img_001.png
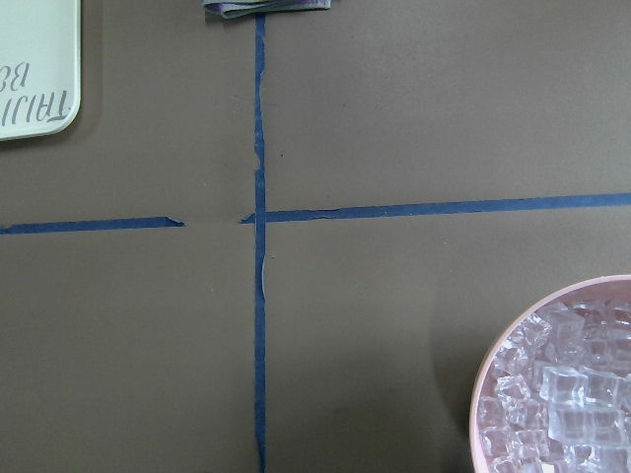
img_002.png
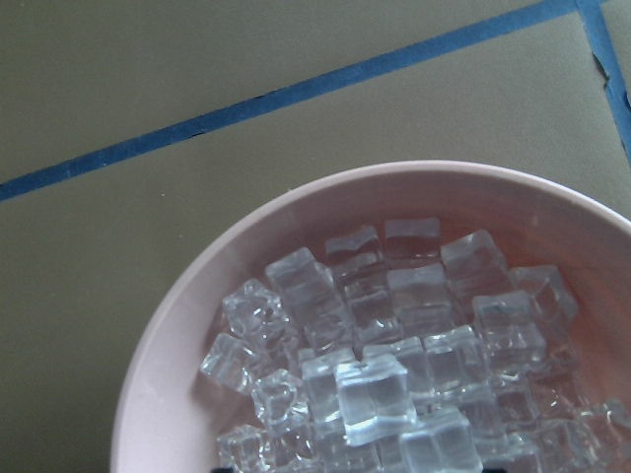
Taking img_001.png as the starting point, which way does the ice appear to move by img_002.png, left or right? left
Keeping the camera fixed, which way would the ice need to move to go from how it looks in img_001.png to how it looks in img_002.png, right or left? left
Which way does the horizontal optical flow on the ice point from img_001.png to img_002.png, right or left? left
